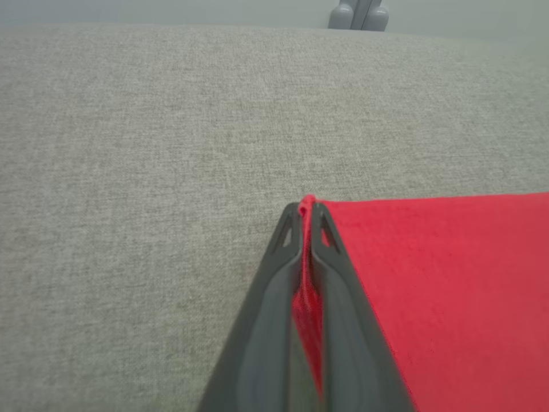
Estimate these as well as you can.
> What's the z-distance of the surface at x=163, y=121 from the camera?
About 145 mm from the camera.
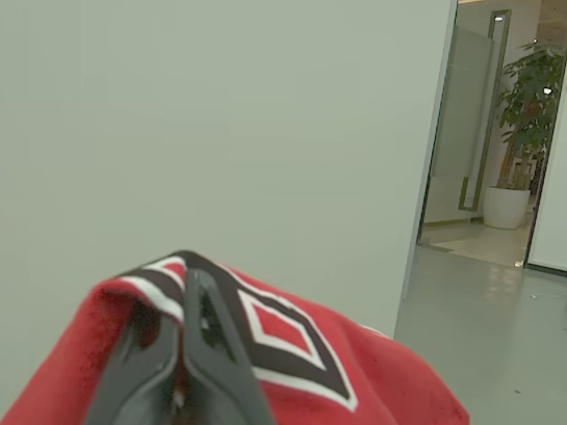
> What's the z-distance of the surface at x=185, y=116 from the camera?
About 725 mm from the camera.
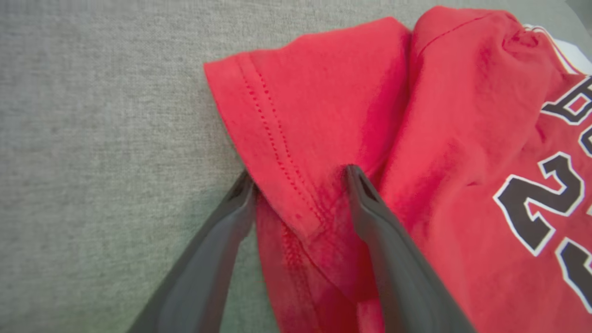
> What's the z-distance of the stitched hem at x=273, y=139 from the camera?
About 91 mm from the camera.
